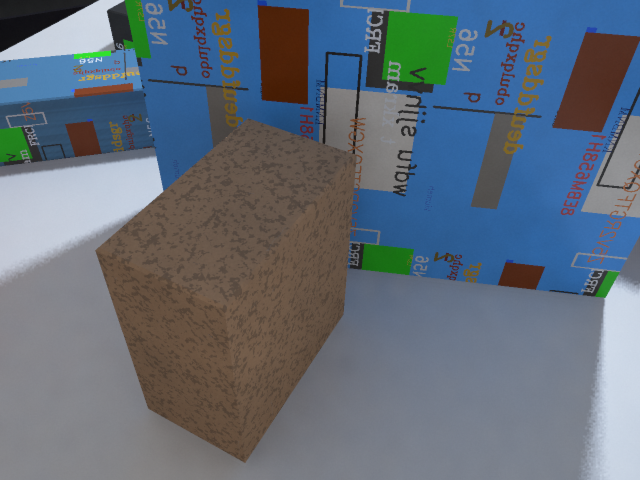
What's the depth to the box at pixel column 234, row 281, in centimeters?
approx. 14.9 centimeters

the depth at the surface at column 572, row 282, in centimeters?
approx. 25.1 centimeters

camera to the surface at column 506, row 368 distance pls
Measure in centimeters.
approx. 22.9 centimeters

Less than 40 centimeters between the lens and the surface at column 504, row 434? (yes/no)
yes

Checking: how far is the surface at column 555, row 126 from my camera right now, in centimeters?
approx. 20.2 centimeters

need distance the surface at column 555, row 126 to the surface at column 219, row 18
Measure in centimeters.
approx. 11.6 centimeters

